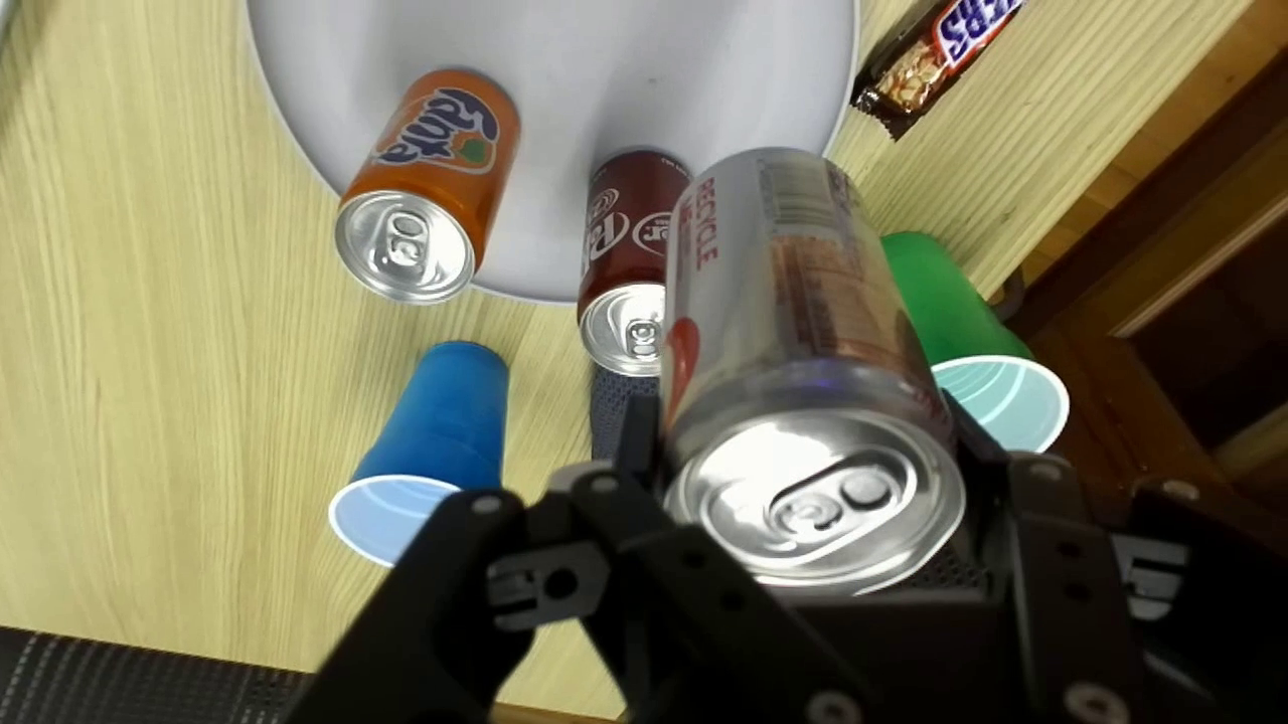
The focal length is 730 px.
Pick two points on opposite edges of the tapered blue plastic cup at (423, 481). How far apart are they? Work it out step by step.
Real size: about 13.8 cm
Endpoints: (373, 561), (501, 359)
Size in the image = sqrt((501 - 373)^2 + (561 - 359)^2) = 239 px
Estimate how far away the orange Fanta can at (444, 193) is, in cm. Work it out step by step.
Real size: about 5.2 cm
Endpoints: (372, 149), (492, 222)
Size in the image = sqrt((492 - 372)^2 + (222 - 149)^2) = 140 px
Depth = focal length * real size / size in the image = 730 * 5.2 / 140 = 27.1 cm
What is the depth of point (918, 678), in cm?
8.2
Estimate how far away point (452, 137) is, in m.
0.30
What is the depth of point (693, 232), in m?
0.18
